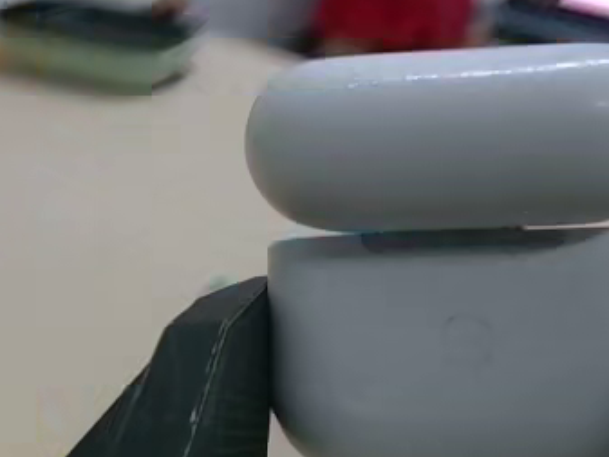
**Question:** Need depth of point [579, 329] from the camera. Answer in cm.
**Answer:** It's 8.2cm away.

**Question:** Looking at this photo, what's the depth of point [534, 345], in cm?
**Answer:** About 8.4cm from the camera.

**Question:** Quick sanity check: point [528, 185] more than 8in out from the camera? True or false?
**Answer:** False.

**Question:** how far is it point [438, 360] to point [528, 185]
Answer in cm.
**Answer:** Best guess: 2.4cm.

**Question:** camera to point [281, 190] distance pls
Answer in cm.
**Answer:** That's 8.5cm.

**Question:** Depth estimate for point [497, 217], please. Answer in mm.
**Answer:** It's roughly 84mm from the lens.

